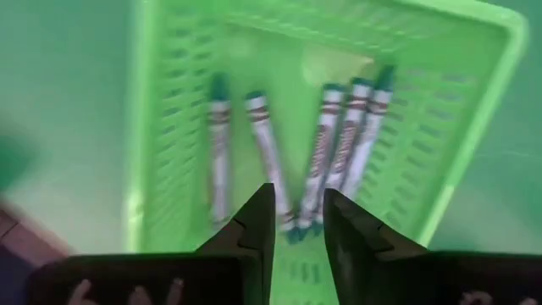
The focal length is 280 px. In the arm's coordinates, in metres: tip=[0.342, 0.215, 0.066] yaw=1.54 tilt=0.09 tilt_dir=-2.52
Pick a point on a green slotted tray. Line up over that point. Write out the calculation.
Green slotted tray: at (500, 51)
Going straight down, the gripper lands at: (296, 165)
Offset right in the picture ~ 0.059 m
Offset up in the picture ~ 0.056 m
Picture right, in the arm's axes = (cos(yaw), sin(yaw)) = (cos(1.54), sin(1.54)) = (0.031, 1.000)
Picture up, in the arm's axes = (-sin(yaw), cos(yaw)) = (-1.000, 0.031)
Move = offset right * picture right + offset up * picture up = 0.059 * (0.031, 1.000) + 0.056 * (-1.000, 0.031) = (-0.054, 0.061) m
Target = tip + move = (0.342, 0.215) + (-0.054, 0.061) = (0.288, 0.276) m
Distance to move = sqrt((-0.054)**2 + 0.061**2) = 0.081 m
Lined up to begin with (within 0.02 m)? 0.081 >= 0.02, so no
